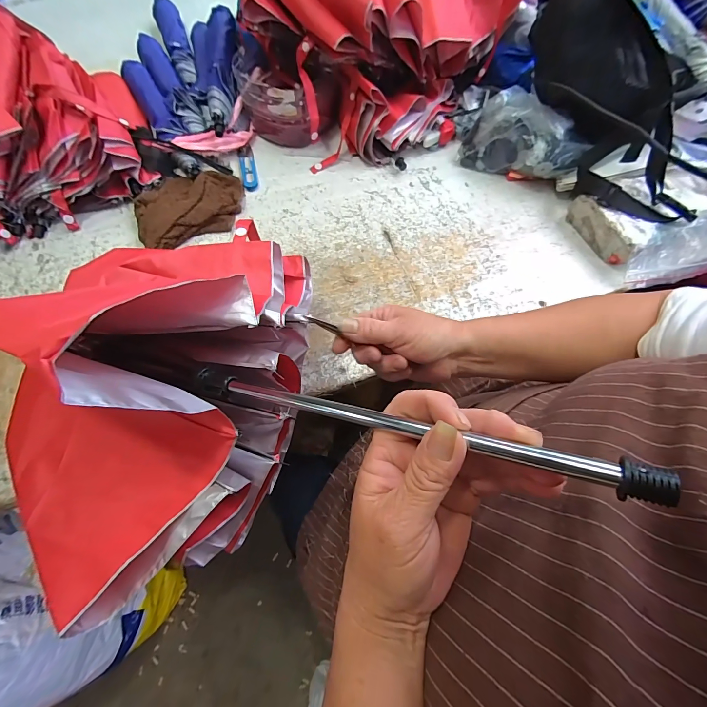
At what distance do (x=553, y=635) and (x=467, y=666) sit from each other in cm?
4.4

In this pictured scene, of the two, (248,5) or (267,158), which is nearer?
(248,5)

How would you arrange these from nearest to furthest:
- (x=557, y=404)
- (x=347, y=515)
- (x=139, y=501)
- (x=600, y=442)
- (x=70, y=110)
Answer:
1. (x=600, y=442)
2. (x=557, y=404)
3. (x=139, y=501)
4. (x=347, y=515)
5. (x=70, y=110)

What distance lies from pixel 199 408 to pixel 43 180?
50.3 centimetres

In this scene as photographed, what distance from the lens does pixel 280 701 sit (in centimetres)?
94.8

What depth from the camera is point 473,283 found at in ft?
1.650

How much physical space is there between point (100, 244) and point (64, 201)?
0.248 feet

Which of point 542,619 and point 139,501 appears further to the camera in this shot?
point 139,501

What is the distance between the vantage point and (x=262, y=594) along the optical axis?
1043 millimetres

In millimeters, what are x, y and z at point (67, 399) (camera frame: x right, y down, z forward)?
(-161, 26, 193)

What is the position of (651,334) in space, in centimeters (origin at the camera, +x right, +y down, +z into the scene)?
(25.1, -1.6, 28.8)

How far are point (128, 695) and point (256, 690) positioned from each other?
1.171 ft

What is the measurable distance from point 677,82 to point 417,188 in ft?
1.275

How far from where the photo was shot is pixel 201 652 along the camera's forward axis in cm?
97.8

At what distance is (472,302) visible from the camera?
1.611ft

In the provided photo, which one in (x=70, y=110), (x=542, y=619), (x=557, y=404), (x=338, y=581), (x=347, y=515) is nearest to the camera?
(x=542, y=619)

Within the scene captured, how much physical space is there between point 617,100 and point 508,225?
0.721ft

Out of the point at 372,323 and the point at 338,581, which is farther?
the point at 338,581

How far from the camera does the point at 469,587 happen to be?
18.2cm

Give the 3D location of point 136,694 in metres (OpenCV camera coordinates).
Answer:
(-0.605, 0.951, 0.953)

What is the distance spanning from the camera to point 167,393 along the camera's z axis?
0.856ft

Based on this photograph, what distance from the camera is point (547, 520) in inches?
7.08

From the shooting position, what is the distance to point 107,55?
74.7 cm
